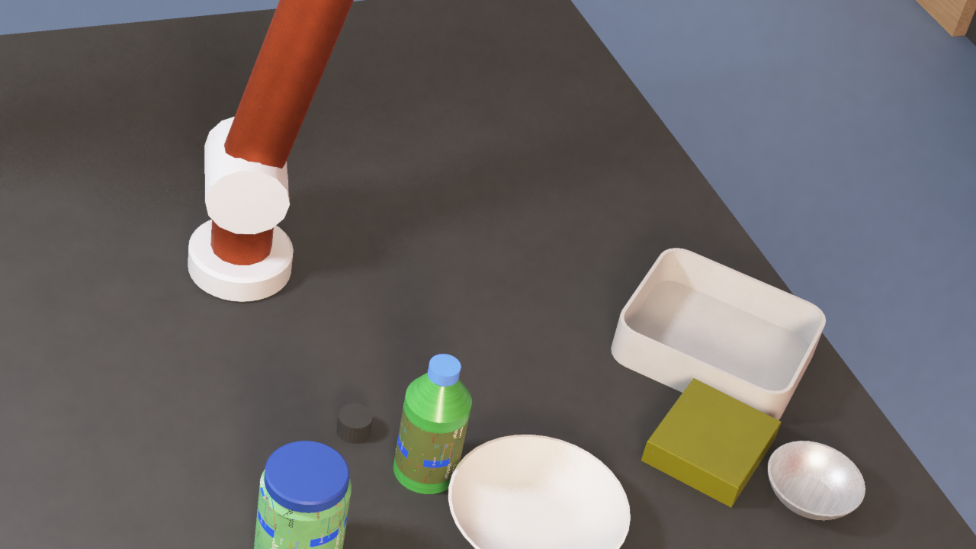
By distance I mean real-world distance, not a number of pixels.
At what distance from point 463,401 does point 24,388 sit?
447 millimetres

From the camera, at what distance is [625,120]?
2.188m

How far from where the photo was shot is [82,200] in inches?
75.17

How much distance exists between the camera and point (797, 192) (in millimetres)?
3186

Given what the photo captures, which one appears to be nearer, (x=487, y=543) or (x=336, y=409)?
(x=487, y=543)

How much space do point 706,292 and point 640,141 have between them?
292 millimetres

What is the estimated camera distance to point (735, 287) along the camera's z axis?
1.923 meters

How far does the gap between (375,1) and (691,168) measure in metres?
0.509

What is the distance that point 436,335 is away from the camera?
6.010 ft

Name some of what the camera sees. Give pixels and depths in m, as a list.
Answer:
- jar [303, 499]: 1.481 m
- bottle [432, 428]: 1.599 m

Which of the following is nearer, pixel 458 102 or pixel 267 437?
pixel 267 437

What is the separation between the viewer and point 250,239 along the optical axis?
179.4 centimetres

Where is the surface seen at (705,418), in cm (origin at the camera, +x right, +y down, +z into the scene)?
(22.7, 15.0, 175.6)

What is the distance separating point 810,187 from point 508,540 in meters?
1.737

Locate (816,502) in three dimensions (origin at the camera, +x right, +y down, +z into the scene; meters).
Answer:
(0.337, 0.233, 1.727)

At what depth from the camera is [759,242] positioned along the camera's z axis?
120.30 inches

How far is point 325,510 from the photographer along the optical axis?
1495 millimetres

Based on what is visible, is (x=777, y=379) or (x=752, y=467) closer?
(x=752, y=467)
